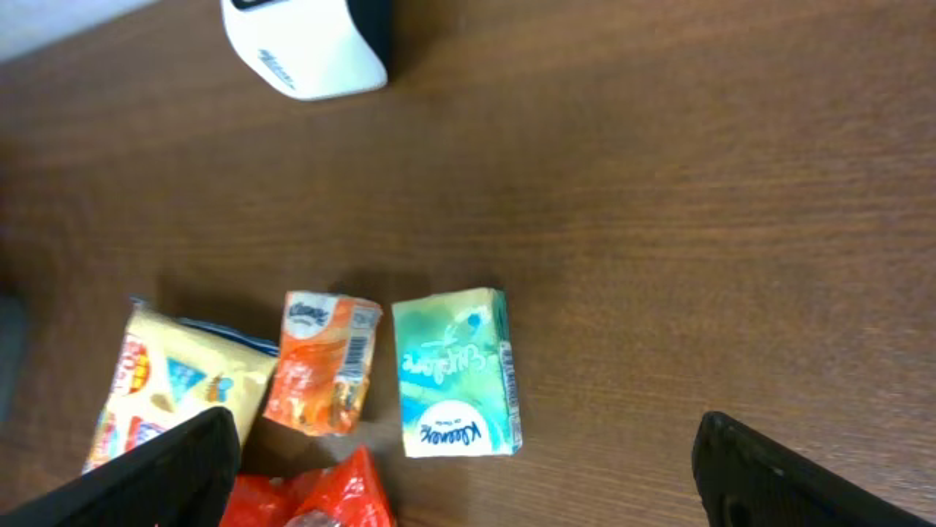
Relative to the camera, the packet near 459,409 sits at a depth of 21.0 cm.
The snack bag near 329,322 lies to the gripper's left.
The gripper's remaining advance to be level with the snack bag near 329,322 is 13.8 cm.
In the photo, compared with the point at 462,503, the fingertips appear higher.
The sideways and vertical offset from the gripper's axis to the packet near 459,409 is 0.2 cm left and 7.5 cm down.
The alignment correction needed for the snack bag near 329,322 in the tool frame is 7.0 cm left and 6.0 cm down.
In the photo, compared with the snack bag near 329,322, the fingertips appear lower.
